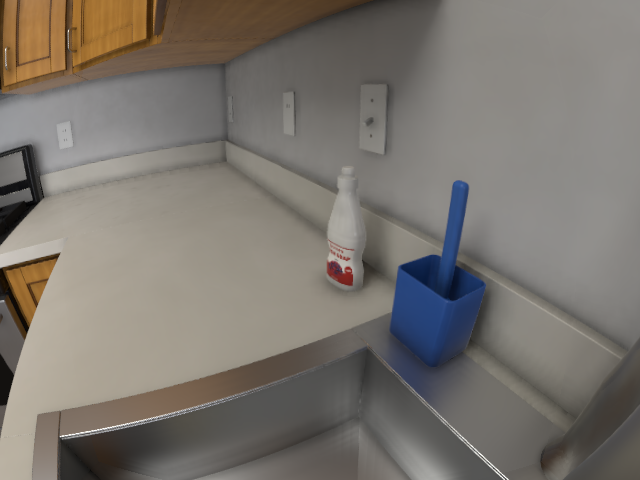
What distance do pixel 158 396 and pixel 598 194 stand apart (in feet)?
1.644

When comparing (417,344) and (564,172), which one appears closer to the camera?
(564,172)

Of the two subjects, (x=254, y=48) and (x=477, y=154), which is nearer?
(x=477, y=154)

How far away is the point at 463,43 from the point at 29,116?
1553 mm

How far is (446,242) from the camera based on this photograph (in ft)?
1.110

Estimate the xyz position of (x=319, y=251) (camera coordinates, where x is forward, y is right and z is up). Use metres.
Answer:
(0.636, -0.001, -0.022)

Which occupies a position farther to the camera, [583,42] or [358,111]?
[358,111]

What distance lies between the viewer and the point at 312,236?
2.292 ft

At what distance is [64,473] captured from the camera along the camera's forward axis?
0.200m

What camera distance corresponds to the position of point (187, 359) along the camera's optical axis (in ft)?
1.205

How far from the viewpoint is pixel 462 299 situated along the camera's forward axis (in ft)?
1.024

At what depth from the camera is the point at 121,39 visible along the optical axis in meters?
0.653

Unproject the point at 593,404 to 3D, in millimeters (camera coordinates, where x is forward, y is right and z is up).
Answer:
(176, 222, -133)

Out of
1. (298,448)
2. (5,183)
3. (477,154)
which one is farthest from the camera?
(5,183)

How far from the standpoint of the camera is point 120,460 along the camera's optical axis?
10.85 inches

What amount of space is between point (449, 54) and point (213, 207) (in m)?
0.713

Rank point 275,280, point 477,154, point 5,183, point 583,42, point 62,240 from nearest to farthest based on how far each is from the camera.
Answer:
point 583,42 < point 477,154 < point 275,280 < point 62,240 < point 5,183

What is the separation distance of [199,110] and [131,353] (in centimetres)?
123.2

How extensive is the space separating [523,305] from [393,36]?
413 millimetres

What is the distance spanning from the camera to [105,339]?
38.3 cm

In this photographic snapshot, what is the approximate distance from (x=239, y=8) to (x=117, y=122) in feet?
3.308

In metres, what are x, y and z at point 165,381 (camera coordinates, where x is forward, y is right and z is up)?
(0.331, -0.181, -0.166)

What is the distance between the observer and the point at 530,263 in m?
0.319
